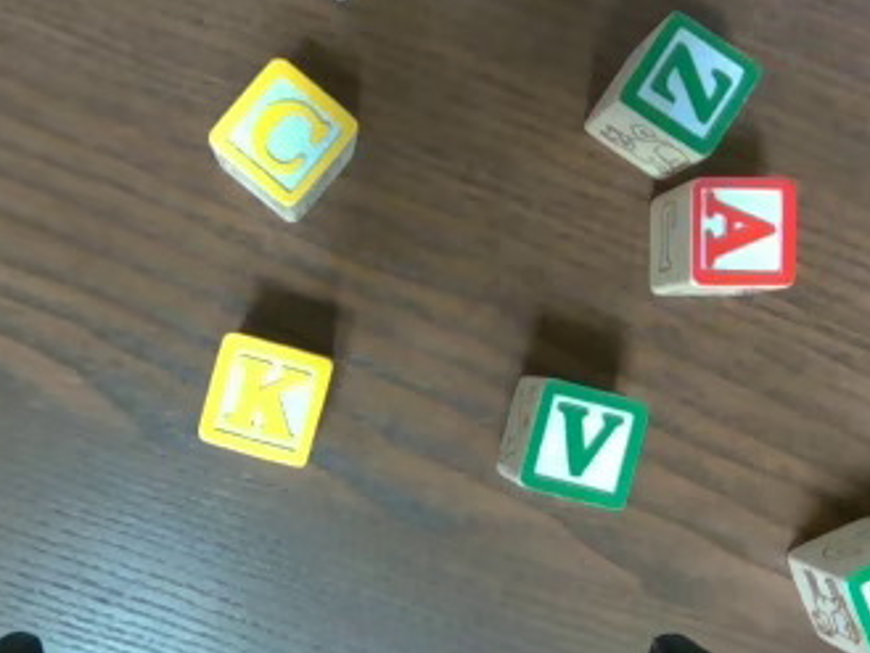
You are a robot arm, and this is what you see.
Question: Give the depth of the yellow-faced cube @ (268, 389) relative to the camera. Reply in plain English.
Answer: Looks like 22.7 centimetres.

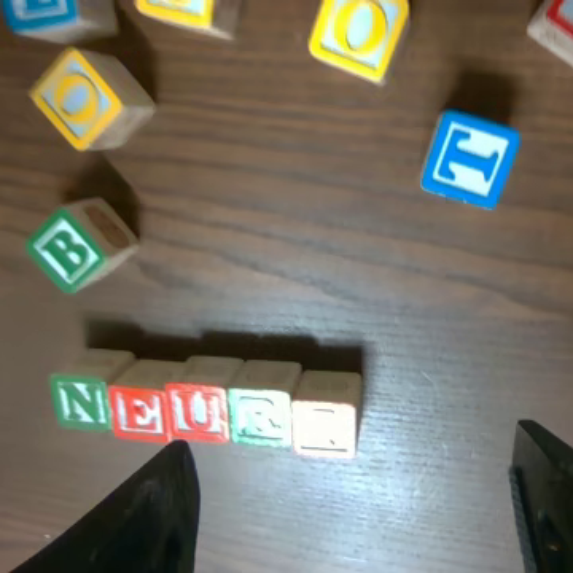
Question: Give the depth of the blue cube @ (473, 152) relative to the camera. Reply in plain English.
Answer: Looks like 19.3 centimetres.

